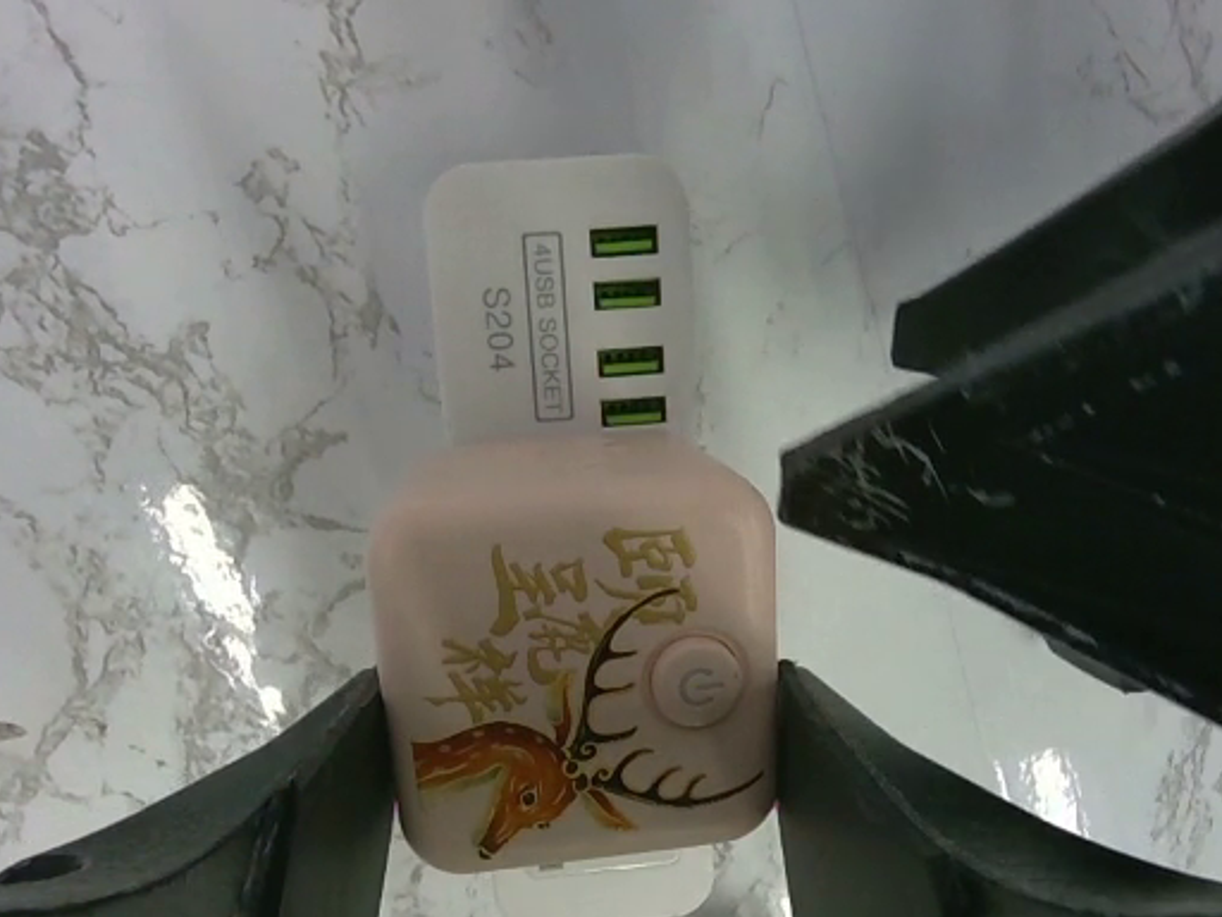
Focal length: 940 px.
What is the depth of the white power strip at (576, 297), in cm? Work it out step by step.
Real size ≈ 4.8 cm
Endpoints: (433, 303), (691, 294)
Apparent size = sqrt((691 - 433)^2 + (303 - 294)^2) = 258 px
Distance from the camera = focal length * real size / apparent size = 940 * 4.8 / 258 = 17.5 cm
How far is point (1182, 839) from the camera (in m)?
0.294
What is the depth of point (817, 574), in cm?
23.8
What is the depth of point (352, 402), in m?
0.200
